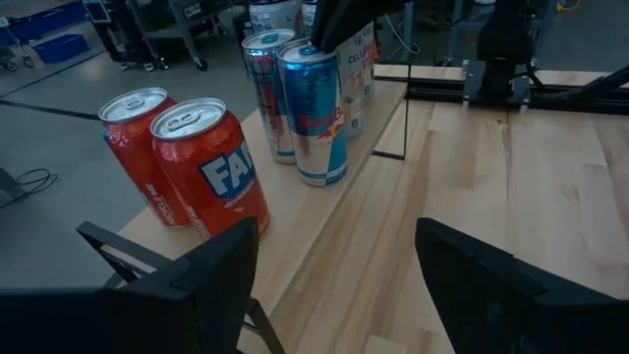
Question: to avoid bumping into the silver-topped can at <260, 44>, should the gripper go left or right?
Answer: right

Question: hey, in this photo is the red can at <128, 114> on the left or right side of the silver-topped can at <260, 44>?
Answer: left

Question: Which side is the blue can at <309, 65> on compared to the red can at <128, 114> in the image, right or left?
Answer: right

Question: Is 50 centimetres forward too short, in the sense that the gripper's fingertips would stop short of the silver-topped can at <260, 44>? (yes/no)
Answer: no

Question: Picture-wise, is the silver-topped can at <260, 44> up or down from the red can at <128, 114>?
Answer: up

Question: In which vertical direction within the image would the gripper move away from the blue can at <309, 65>?
Answer: down

Question: Would the gripper's fingertips be past the blue can at <309, 65> after a 12 centimetres push forward? (yes/no)
Answer: no

